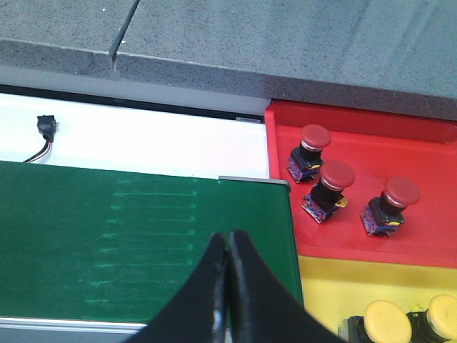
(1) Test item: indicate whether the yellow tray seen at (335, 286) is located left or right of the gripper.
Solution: right
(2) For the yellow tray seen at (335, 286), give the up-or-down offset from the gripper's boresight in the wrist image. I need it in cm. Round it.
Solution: 19 down
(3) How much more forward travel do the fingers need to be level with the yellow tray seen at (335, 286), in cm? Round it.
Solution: 21
